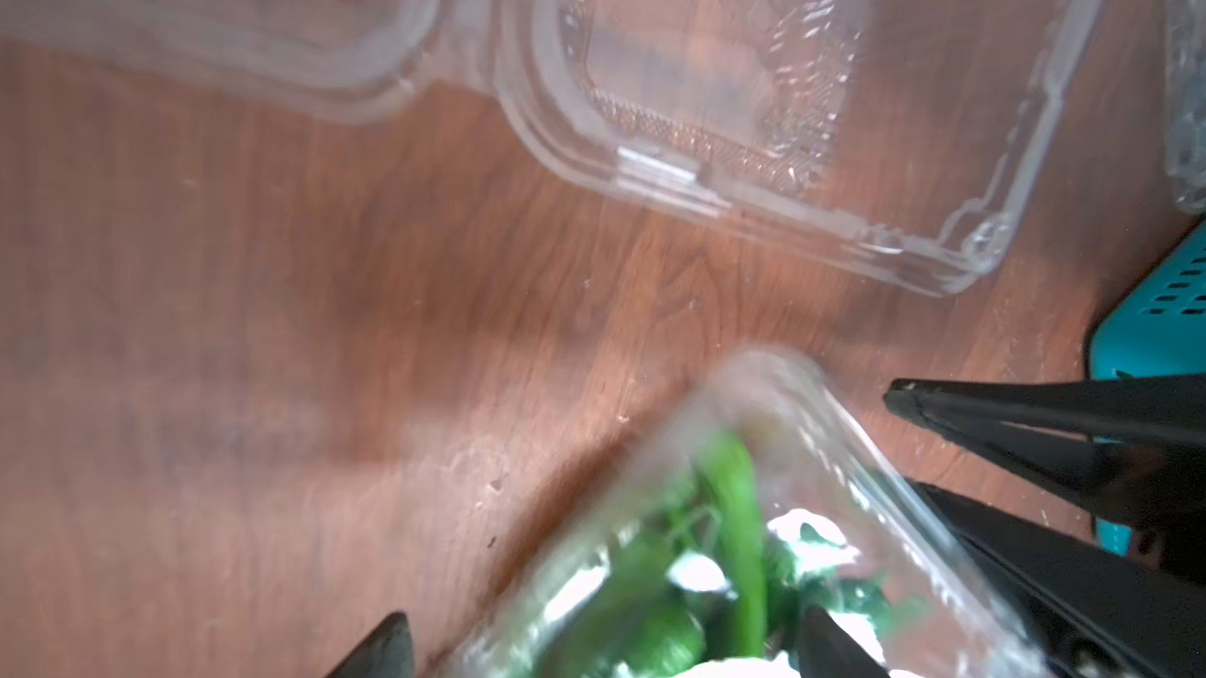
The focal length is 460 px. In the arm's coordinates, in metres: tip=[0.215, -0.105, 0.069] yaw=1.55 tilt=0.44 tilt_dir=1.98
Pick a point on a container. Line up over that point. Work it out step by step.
Container: at (813, 93)
Going straight down, the gripper lands at: (541, 477)
Error right in the picture ≈ 0.091 m
Error up in the picture ≈ 0.108 m
Picture right, in the arm's axes = (cos(yaw), sin(yaw)) = (cos(1.55), sin(1.55)) = (0.021, 1.000)
Picture up, in the arm's axes = (-sin(yaw), cos(yaw)) = (-1.000, 0.021)
Move = error right · picture right + error up · picture up = 0.091 · (0.021, 1.000) + 0.108 · (-1.000, 0.021) = (-0.106, 0.093) m
New position = tip + move = (0.215, -0.105) + (-0.106, 0.093) = (0.109, -0.012) m
Distance to move = √((-0.106)² + 0.093²) = 0.141 m
Lined up already (within 0.02 m)? 0.141 ≥ 0.02, so no
